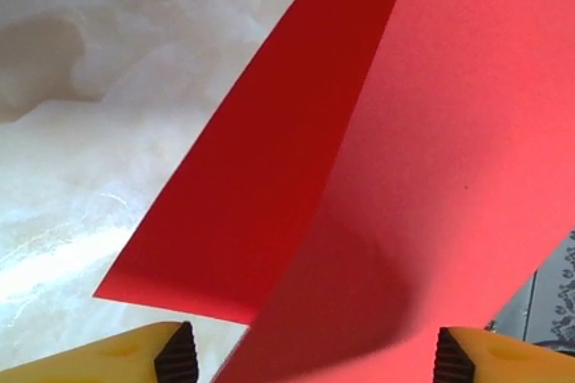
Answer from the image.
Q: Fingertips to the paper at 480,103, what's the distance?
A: Close to 52 mm.
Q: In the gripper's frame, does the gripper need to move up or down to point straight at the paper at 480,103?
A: Move the gripper up.
